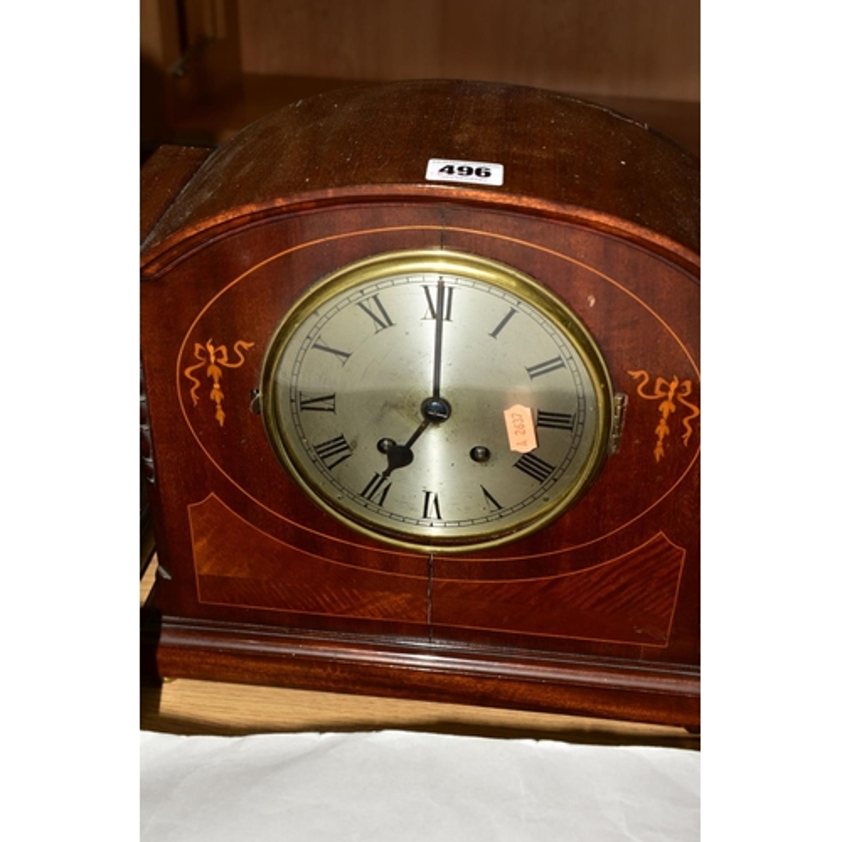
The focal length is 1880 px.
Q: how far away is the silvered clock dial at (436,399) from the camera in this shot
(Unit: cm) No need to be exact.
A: approximately 82 centimetres
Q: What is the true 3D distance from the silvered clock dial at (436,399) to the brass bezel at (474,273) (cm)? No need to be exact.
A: approximately 6 centimetres
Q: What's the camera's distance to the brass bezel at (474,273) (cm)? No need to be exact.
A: approximately 79 centimetres
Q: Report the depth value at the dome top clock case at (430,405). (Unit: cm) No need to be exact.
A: approximately 82 centimetres
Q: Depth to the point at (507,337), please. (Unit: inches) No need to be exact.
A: approximately 31 inches
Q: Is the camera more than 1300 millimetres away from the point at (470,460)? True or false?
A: false
